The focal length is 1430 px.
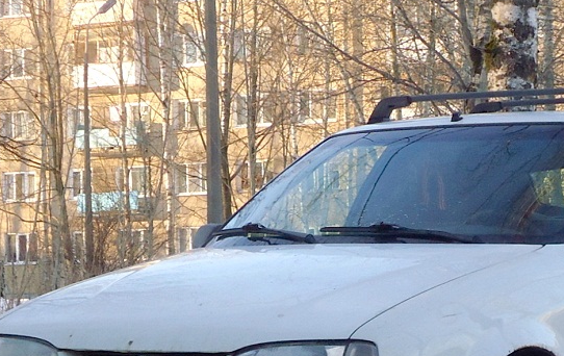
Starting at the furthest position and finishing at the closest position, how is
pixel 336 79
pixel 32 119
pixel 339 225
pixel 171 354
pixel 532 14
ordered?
1. pixel 32 119
2. pixel 336 79
3. pixel 532 14
4. pixel 339 225
5. pixel 171 354

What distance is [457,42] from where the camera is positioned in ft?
64.7

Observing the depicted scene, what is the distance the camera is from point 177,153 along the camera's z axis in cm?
4663

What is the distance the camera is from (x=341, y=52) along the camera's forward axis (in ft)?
60.4

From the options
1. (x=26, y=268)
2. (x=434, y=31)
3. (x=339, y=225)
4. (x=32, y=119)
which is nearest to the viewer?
(x=339, y=225)

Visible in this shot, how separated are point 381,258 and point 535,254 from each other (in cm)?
54

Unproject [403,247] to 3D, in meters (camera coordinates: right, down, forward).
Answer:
(0.43, 0.24, 5.04)

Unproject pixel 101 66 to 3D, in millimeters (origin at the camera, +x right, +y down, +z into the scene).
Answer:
(-6257, -3871, 50736)

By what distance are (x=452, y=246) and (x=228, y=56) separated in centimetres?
3432

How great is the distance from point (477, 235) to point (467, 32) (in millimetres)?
13491

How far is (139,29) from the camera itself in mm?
43513

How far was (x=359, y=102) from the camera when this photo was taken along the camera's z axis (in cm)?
2722

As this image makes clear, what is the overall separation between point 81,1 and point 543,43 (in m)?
29.4

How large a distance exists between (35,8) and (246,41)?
30.3 ft

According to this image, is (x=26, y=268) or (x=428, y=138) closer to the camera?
(x=428, y=138)

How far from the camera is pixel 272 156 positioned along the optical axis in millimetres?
46395

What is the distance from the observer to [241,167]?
1594 inches

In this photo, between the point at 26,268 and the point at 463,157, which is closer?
the point at 463,157

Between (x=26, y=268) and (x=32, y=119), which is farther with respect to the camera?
(x=32, y=119)

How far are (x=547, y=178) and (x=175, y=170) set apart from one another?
3880cm

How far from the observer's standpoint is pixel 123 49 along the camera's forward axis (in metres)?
47.9

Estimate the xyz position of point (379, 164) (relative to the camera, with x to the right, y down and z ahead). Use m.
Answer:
(0.39, -0.05, 5.80)

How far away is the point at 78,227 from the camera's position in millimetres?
36904
